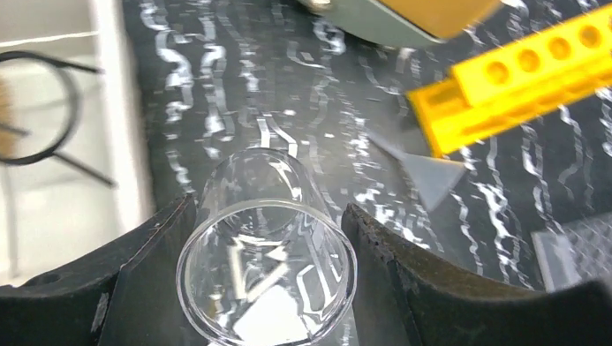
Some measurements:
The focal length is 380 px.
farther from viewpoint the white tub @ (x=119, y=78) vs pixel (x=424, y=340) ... The white tub @ (x=119, y=78).
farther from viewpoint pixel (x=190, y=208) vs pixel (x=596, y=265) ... Pixel (x=596, y=265).
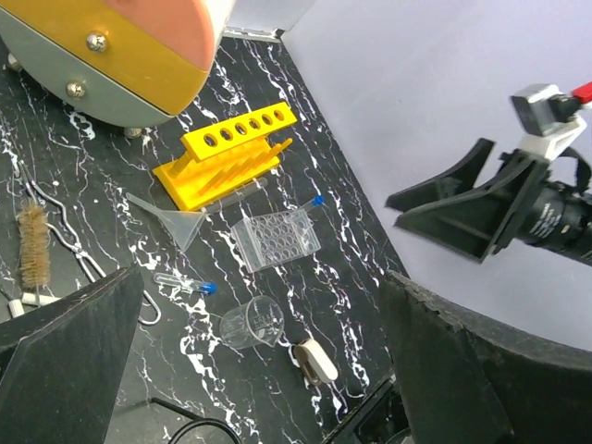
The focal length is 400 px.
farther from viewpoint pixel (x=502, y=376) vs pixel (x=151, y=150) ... Pixel (x=151, y=150).
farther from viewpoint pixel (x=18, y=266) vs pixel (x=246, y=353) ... Pixel (x=246, y=353).
